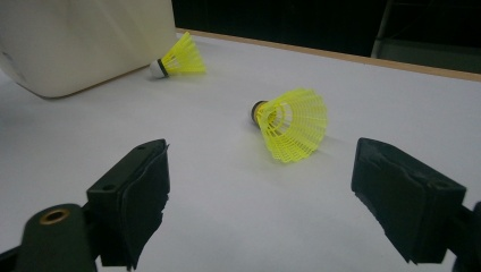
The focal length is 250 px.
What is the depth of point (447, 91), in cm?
32.0
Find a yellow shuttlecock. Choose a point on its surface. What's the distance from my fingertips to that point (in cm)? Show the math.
Where the fingertips would meet: pixel (259, 150), depth: about 11.2 cm
Yellow shuttlecock: pixel (289, 117), depth: about 25.5 cm
Ahead = object depth - fingertip depth = 25.5 - 11.2 = 14.3 cm
Right of the fingertips: about 4.2 cm
Down from the fingertips: about -2.6 cm
Straight-line distance = sqrt(ahead^2 + right^2 + down^2) = sqrt(14.3^2 + 4.2^2 + (-2.6)^2) = 15.1 cm
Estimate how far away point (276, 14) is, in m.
1.505
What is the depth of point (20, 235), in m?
0.166
